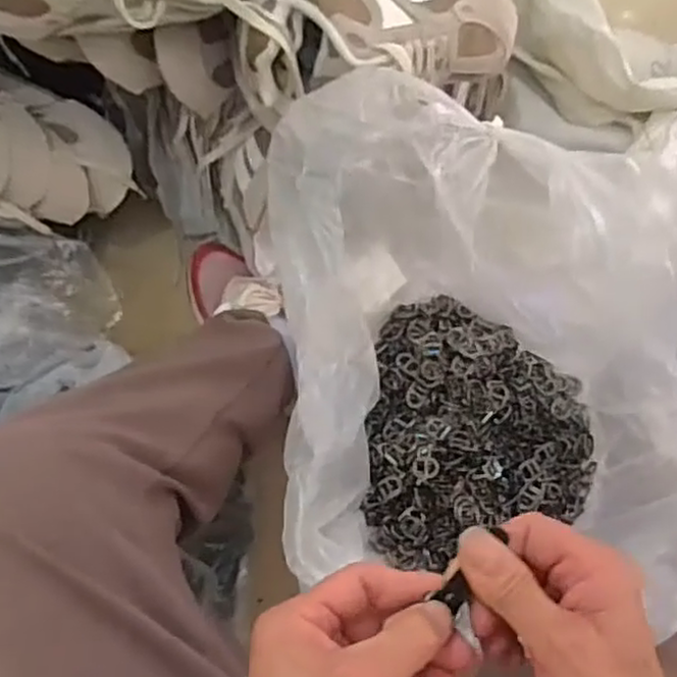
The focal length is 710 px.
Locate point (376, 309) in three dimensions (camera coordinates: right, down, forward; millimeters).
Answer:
(37, -17, 596)

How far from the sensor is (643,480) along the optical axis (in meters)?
0.50

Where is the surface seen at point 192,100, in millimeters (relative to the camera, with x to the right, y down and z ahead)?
(-120, -201, 720)

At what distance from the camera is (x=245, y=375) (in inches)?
27.08

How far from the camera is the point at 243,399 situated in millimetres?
666

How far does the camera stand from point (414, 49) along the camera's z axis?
639mm

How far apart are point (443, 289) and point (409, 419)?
0.388 feet

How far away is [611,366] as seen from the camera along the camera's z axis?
0.54 metres

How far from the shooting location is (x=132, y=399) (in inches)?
22.81

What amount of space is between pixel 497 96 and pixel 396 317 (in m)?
0.43

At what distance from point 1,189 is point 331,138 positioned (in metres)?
0.39

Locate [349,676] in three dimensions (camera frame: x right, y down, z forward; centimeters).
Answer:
(0.4, 12.2, 23.6)

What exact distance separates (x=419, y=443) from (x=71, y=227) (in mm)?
468

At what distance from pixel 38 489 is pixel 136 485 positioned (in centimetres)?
6.2

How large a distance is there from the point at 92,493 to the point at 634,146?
28.08 inches

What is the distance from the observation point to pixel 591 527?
54.2cm

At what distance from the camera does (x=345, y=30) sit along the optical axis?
1.950 ft

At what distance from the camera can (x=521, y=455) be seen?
56.6cm
